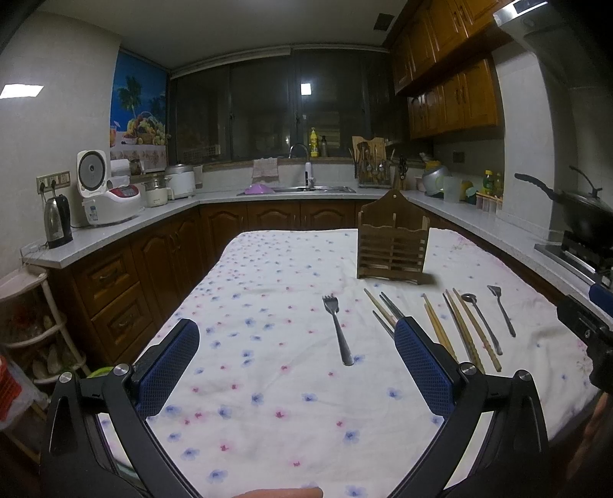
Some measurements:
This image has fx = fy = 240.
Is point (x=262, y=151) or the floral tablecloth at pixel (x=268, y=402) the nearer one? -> floral tablecloth at pixel (x=268, y=402)
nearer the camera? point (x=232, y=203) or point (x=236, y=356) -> point (x=236, y=356)
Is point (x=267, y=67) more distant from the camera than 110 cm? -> yes
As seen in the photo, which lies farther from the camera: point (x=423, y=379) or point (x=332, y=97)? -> point (x=332, y=97)
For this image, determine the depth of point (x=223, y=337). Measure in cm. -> 31.8
